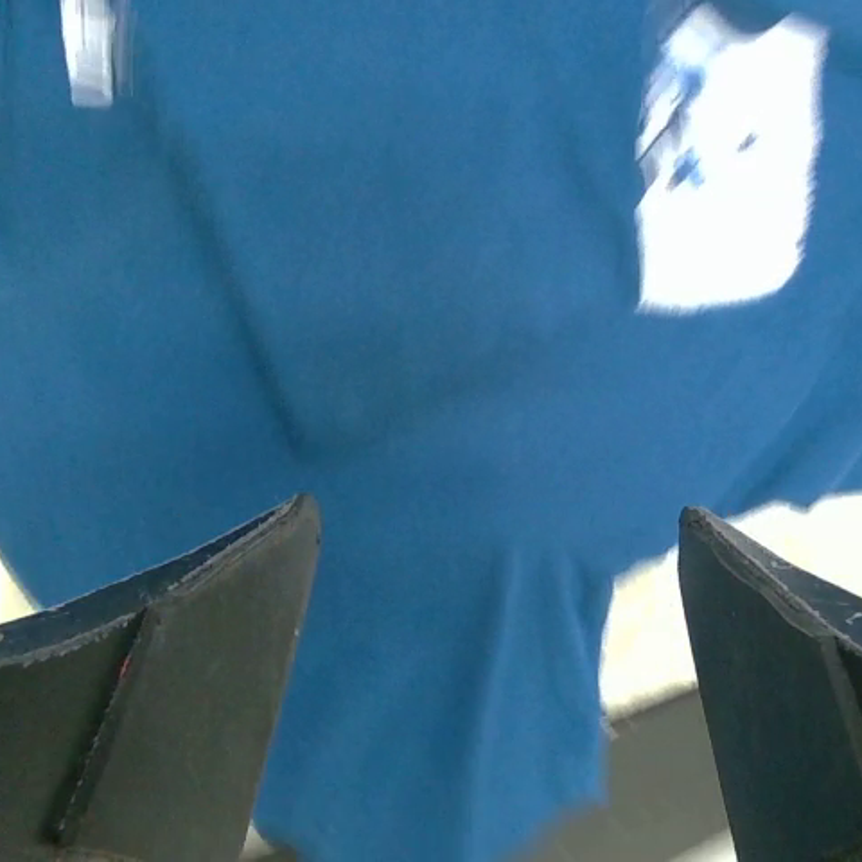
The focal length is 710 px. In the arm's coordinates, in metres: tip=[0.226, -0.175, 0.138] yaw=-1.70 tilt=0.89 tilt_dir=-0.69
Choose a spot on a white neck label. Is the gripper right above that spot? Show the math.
White neck label: at (90, 45)
Spot straight below the gripper: (323, 436)
Gap right in the image ≈ -0.063 m
Gap up in the image ≈ 0.116 m
Image right, in the arm's axes = (cos(yaw), sin(yaw)) = (cos(-1.70), sin(-1.70)) = (-0.129, -0.992)
Image up, in the arm's axes = (-sin(yaw), cos(yaw)) = (0.992, -0.129)
Move = gap right * image right + gap up * image up = -0.063 * (-0.129, -0.992) + 0.116 * (0.992, -0.129) = (0.123, 0.048) m
Target = tip + move = (0.226, -0.175) + (0.123, 0.048) = (0.349, -0.127) m
Distance to move = sqrt(0.123^2 + 0.048^2) = 0.132 m
Lined up (within 0.02 m)? 0.132 >= 0.02, so no
